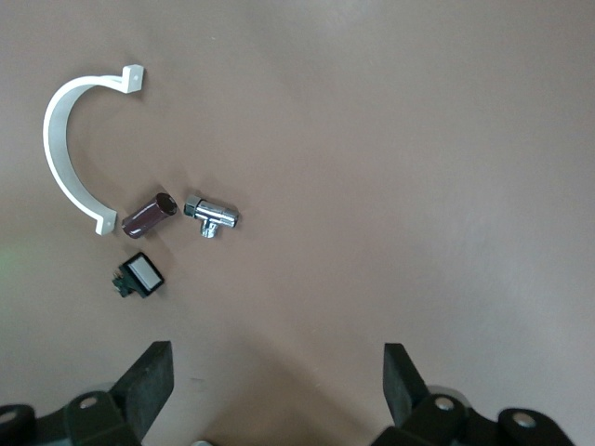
1. Estimate how far from the lens the spot at pixel <464, 410> is.
A) 10.2 centimeters
B) 5.7 centimeters
A) 10.2 centimeters
2. Estimate how far the spot at pixel <113, 428> lies from the spot at pixel <11, 276> in the physical scene.
A) 56.2 centimeters
B) 31.4 centimeters
A) 56.2 centimeters
3. For this image, determine the depth of the spot at pixel <113, 428>.
A) 8.7 centimeters
B) 5.6 centimeters
A) 8.7 centimeters
